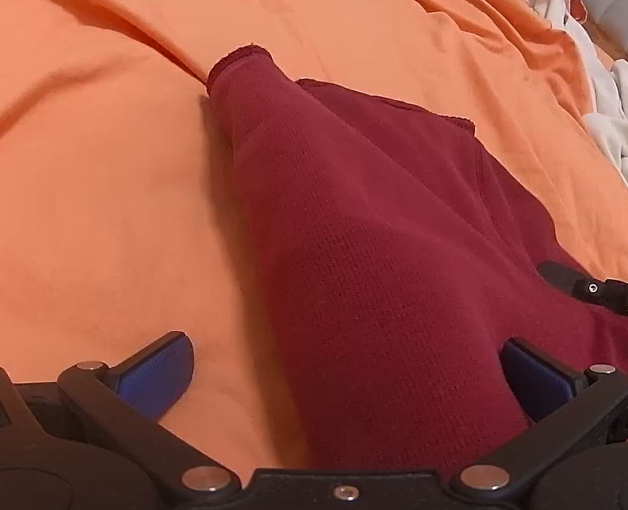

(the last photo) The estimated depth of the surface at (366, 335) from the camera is 129 mm.
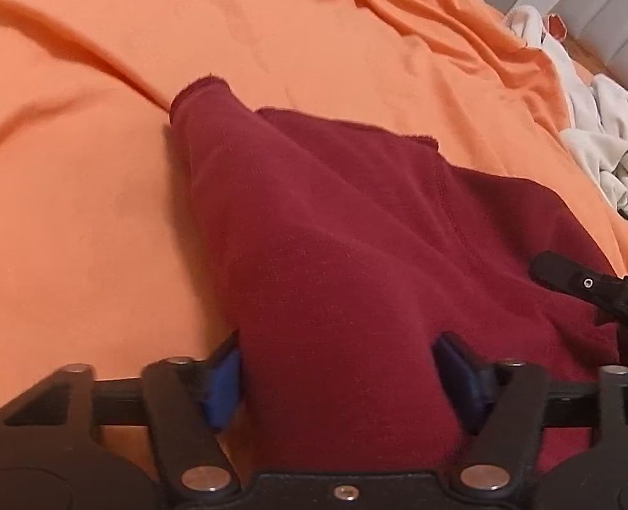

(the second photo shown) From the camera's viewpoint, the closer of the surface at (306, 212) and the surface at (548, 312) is the surface at (306, 212).
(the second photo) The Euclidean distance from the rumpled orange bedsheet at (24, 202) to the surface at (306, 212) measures 120 mm.
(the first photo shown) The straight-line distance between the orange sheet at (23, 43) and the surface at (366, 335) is 219 mm.
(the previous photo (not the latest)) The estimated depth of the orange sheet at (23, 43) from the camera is 193 mm.
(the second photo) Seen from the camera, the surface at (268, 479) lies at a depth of 63 mm.
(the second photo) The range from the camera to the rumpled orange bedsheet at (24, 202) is 172 mm.
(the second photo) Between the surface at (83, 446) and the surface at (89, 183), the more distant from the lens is the surface at (89, 183).
